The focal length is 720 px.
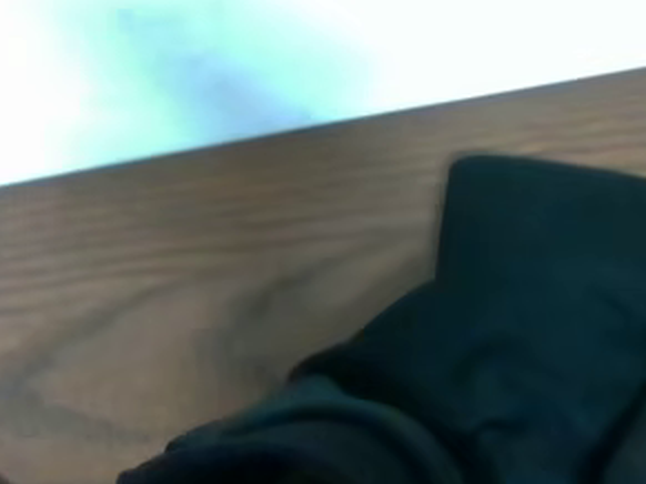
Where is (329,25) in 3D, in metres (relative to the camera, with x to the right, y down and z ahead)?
(0.004, -0.088, 0.306)

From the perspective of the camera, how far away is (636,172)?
0.341 meters

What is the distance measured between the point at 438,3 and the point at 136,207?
0.162 metres

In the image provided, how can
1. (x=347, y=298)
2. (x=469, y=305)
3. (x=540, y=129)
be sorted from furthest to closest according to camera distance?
(x=540, y=129), (x=347, y=298), (x=469, y=305)

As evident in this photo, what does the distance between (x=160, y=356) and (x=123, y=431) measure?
0.034 metres

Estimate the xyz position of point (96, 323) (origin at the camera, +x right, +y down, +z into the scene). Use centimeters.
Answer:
(-9.5, 3.5, 32.4)

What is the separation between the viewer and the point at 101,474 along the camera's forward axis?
0.296 metres

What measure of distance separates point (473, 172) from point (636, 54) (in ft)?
0.382

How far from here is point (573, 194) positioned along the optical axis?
311 millimetres

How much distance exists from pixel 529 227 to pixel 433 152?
0.069 meters

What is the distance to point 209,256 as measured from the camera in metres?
0.335

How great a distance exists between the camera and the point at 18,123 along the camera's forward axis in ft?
1.073

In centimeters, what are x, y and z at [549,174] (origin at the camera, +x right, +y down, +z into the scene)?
(10.3, -3.1, 31.9)

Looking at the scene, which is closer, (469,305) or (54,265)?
(469,305)

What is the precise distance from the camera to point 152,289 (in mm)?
330

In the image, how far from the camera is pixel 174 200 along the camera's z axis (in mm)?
349

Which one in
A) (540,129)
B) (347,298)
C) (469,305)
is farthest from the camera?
(540,129)

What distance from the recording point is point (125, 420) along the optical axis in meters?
0.305

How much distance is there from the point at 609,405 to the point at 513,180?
10.9 centimetres

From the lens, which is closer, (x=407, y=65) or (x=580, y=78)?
(x=407, y=65)

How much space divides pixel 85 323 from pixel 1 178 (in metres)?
0.083

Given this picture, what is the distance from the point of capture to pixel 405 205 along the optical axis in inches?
13.40

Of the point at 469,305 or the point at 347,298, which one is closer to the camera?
the point at 469,305
